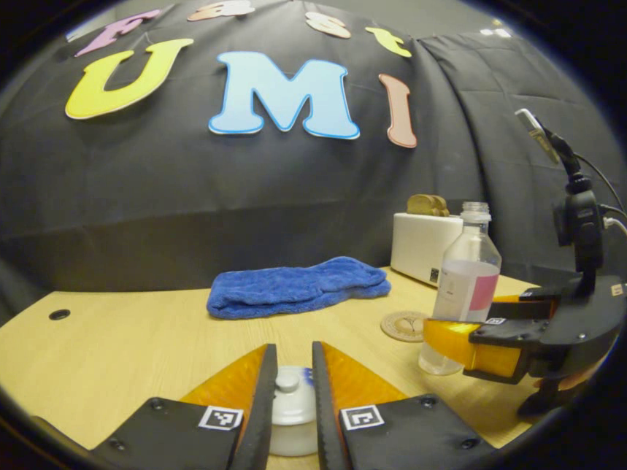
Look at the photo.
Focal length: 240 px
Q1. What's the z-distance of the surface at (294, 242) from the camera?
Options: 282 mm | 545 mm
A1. 545 mm

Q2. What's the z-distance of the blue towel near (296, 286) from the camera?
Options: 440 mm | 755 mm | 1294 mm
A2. 440 mm

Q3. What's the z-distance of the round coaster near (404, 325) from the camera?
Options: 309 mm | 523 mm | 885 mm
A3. 309 mm

